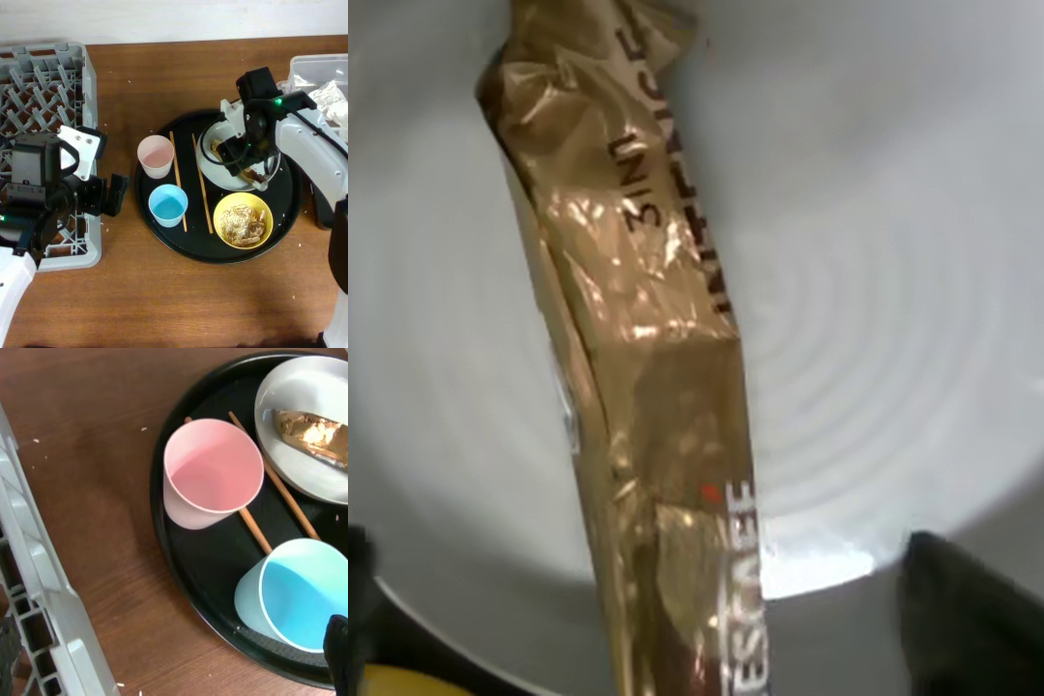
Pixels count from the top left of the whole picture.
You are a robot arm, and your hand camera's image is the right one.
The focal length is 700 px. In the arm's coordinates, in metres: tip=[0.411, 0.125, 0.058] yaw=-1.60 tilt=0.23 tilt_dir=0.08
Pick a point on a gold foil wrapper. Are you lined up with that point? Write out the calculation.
Gold foil wrapper: pixel (639, 398)
Going straight down, the gripper lands at: (637, 459)
Offset right in the image: about 0.001 m
Offset up in the image: about 0.012 m
Image right, in the arm's axes = (cos(yaw), sin(yaw)) = (cos(-1.60), sin(-1.60)) = (-0.029, -1.000)
Image up, in the arm's axes = (-sin(yaw), cos(yaw)) = (1.000, -0.029)
Move = offset right * image right + offset up * image up = 0.001 * (-0.029, -1.000) + 0.012 * (1.000, -0.029) = (0.012, -0.001) m
New position = tip + move = (0.411, 0.125) + (0.012, -0.001) = (0.423, 0.124) m
Length of the move = sqrt(0.012^2 + (-0.001)^2) = 0.012 m
Lined up (within 0.02 m)? 0.012 < 0.02, so yes
